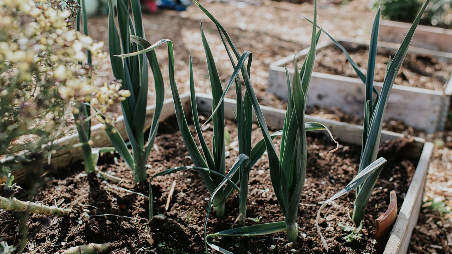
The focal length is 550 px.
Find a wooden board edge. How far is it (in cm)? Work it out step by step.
Location: (279, 119)
Opposite edges: (198, 101), (424, 142)
Apparent size = √((424 − 198)² + (142 − 101)²) = 230 px
True size ≈ 89.1 cm
Depth = focal length × true size ÷ apparent size = 550 × 89.1 ÷ 230 = 213.1 cm
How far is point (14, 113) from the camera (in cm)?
114.9
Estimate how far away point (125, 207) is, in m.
1.643
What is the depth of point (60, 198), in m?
1.642
